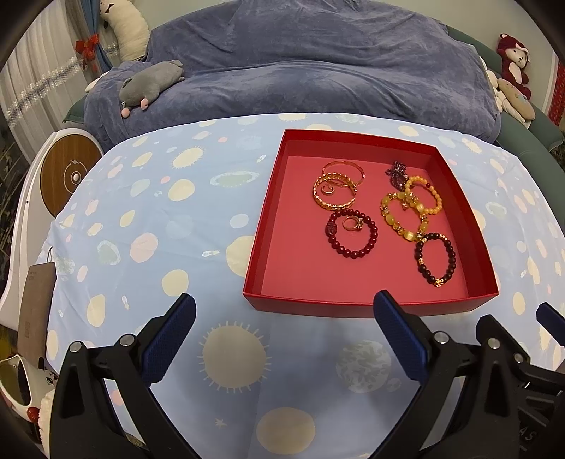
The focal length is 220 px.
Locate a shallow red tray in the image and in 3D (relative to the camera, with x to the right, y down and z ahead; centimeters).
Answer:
(367, 304), at (6.7, 5.9, 15.5)

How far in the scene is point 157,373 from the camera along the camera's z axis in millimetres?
60

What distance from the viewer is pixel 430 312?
16.3 cm

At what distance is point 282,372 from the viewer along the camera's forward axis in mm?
161

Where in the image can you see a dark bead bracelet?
[435,260]

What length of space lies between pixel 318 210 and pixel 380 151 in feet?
0.49

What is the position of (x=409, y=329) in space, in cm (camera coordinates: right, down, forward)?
(5.2, 4.1, 7.2)

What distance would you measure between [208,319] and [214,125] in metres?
0.41

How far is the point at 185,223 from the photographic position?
267 mm

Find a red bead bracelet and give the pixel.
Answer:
(351,231)

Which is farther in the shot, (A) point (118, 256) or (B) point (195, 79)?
(B) point (195, 79)

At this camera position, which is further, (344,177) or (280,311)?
(344,177)

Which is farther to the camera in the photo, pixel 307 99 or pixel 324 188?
pixel 307 99

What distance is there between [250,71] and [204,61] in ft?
1.44

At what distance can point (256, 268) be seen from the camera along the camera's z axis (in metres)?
0.19

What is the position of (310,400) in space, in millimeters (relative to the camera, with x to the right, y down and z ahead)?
(23, 146, 143)

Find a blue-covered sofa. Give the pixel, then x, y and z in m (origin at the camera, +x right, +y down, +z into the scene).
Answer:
(300, 71), at (0.079, -0.706, 0.778)

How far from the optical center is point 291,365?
0.16m

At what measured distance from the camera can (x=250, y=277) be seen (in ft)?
0.58

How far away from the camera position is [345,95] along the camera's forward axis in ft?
2.35

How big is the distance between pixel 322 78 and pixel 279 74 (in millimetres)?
189
